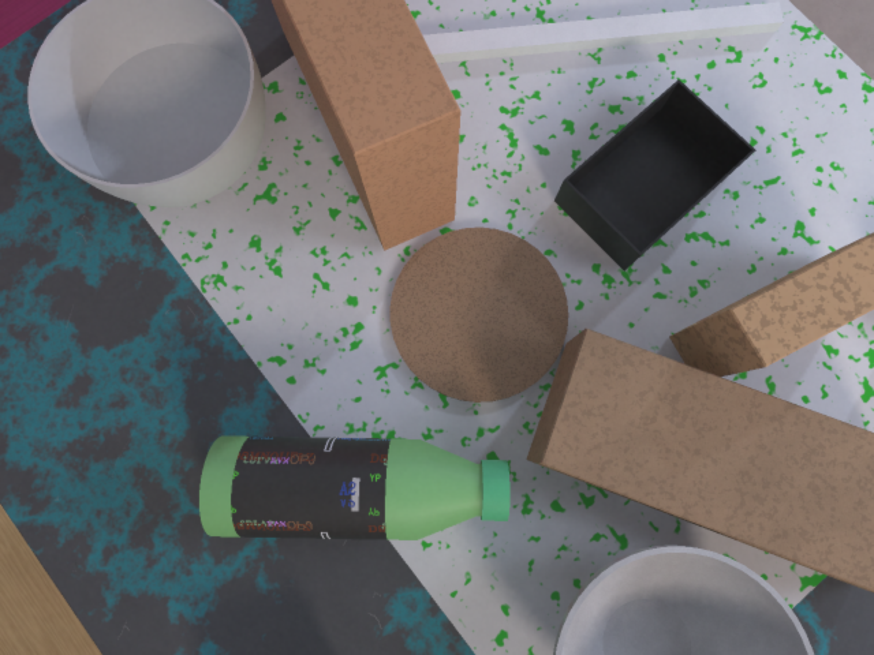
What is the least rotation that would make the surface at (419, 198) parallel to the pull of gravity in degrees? 0°.
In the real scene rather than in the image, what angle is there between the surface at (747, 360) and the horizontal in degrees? 90°.
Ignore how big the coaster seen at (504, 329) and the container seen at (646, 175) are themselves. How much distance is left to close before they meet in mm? 29 mm.
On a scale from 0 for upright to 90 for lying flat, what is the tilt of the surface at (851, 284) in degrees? 90°.
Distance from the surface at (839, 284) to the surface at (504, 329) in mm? 161 mm.
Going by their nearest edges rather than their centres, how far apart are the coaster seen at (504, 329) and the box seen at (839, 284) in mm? 59 mm.
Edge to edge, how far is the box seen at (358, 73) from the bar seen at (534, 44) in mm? 6 mm.
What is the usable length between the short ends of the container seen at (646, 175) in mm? 89 mm.
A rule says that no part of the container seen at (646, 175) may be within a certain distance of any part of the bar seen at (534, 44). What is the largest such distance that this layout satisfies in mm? 45 mm.
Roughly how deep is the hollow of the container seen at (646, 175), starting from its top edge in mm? 28 mm.
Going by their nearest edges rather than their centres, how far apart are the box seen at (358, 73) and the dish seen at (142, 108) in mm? 22 mm.
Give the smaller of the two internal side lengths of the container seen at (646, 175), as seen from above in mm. 56 mm.
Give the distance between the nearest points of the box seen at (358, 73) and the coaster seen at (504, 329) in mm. 6 mm.
